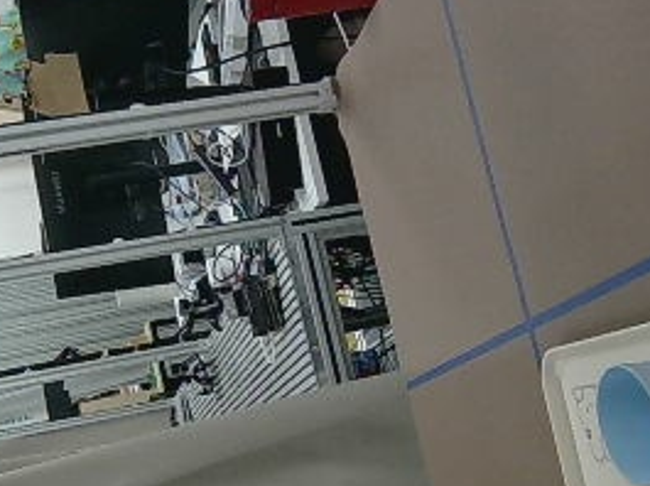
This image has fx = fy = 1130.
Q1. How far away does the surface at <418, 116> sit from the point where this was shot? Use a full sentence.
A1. The surface at <418, 116> has a depth from the camera of 1.199 m.

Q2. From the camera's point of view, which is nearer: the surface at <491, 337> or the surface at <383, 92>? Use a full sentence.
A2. Of the surface at <383, 92> and the surface at <491, 337>, the one nearer the lens is the surface at <491, 337>.

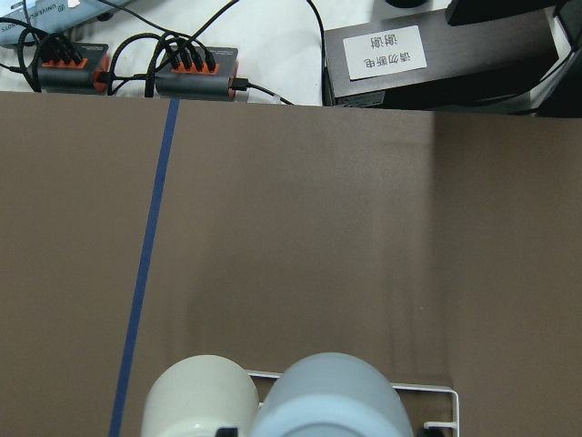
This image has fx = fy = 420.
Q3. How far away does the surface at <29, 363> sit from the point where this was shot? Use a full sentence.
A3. The surface at <29, 363> has a depth from the camera of 0.386 m.

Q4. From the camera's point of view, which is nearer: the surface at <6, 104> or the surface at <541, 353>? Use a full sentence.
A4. Of the surface at <541, 353> and the surface at <6, 104>, the one nearer the lens is the surface at <541, 353>.

